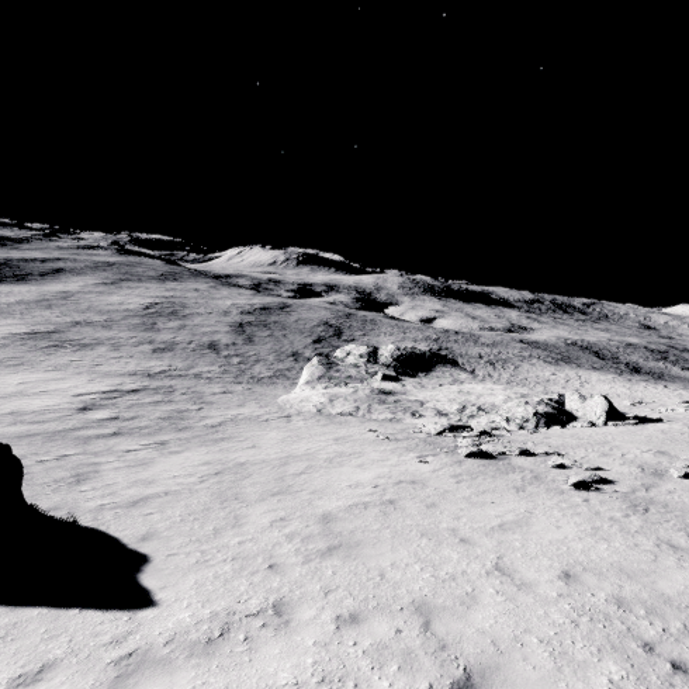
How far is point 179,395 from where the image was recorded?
33.5 meters

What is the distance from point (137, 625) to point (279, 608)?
208cm

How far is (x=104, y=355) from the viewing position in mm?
49105

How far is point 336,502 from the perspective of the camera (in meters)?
12.5

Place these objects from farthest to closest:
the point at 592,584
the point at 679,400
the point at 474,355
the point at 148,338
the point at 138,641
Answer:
the point at 474,355
the point at 148,338
the point at 679,400
the point at 592,584
the point at 138,641

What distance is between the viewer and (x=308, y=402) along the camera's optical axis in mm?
34295

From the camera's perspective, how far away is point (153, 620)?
6840 millimetres

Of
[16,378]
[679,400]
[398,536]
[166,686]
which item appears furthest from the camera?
[679,400]

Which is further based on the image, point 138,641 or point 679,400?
point 679,400

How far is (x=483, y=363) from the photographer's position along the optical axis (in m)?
73.2

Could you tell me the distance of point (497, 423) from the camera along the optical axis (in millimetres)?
30295

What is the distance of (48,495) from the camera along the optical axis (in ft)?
40.3

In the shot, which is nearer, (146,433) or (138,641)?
(138,641)

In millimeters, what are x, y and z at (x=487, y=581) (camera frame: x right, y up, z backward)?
(2415, -4060, -8375)

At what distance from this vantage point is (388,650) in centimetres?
636

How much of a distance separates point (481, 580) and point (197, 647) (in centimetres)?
483

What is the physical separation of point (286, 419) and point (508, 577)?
807 inches

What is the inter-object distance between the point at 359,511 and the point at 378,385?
104 feet

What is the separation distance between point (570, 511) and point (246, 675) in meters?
9.42

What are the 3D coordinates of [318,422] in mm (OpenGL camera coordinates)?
(-1681, -4720, -27821)

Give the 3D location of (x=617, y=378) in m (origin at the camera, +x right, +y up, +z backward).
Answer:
(37.01, -4.54, -65.19)

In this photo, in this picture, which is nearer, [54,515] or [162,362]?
[54,515]

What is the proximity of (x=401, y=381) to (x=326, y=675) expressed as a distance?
131ft
